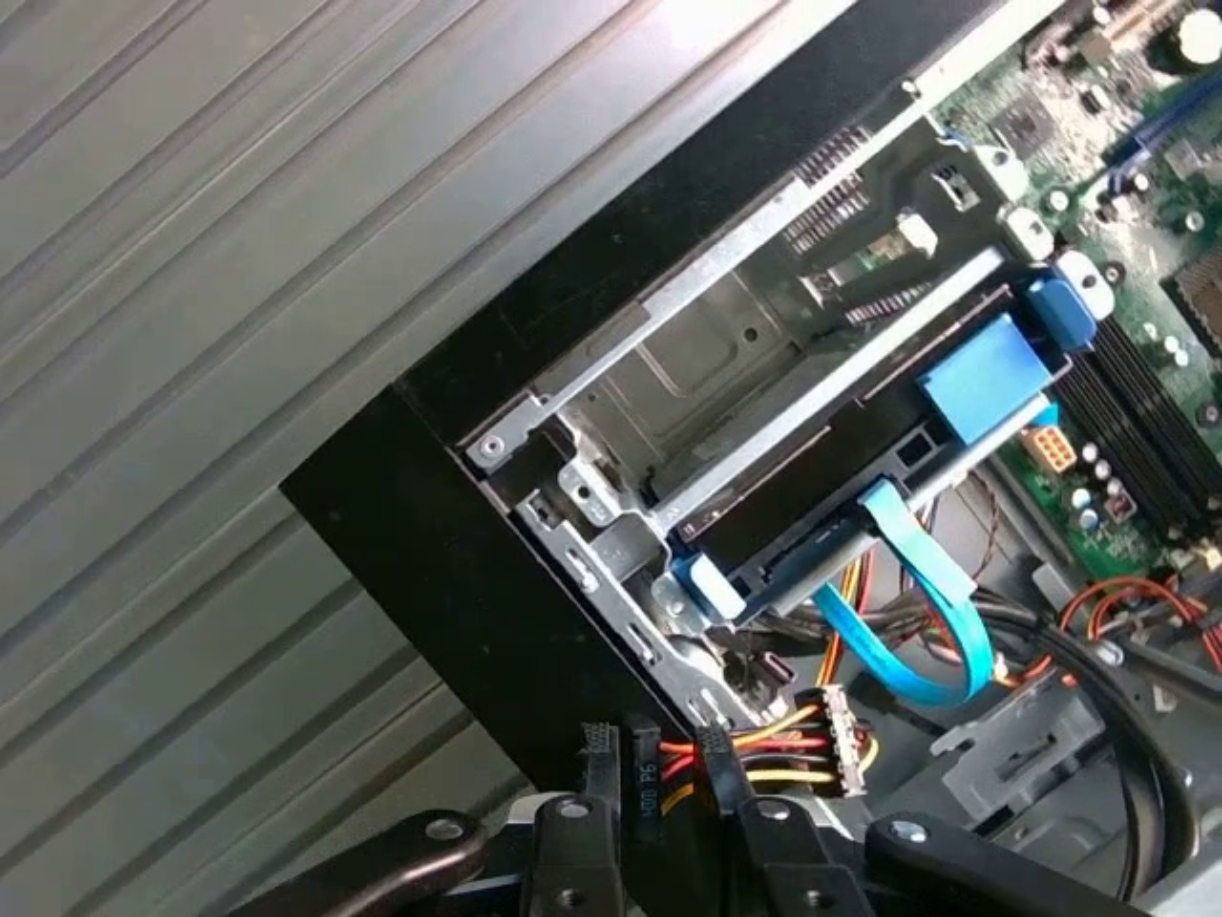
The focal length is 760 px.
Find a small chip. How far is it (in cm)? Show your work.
Location: (1024, 125)
Opposite edges: (1009, 109), (1044, 144)
Size in the image = sqrt((1044 - 1009)^2 + (144 - 109)^2) = 49 px
Physical size ≈ 2.1 cm
Depth = focal length * physical size / size in the image = 760 * 2.1 / 49 = 32.6 cm
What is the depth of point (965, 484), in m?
0.335
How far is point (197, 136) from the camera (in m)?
0.327
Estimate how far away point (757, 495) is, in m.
0.185
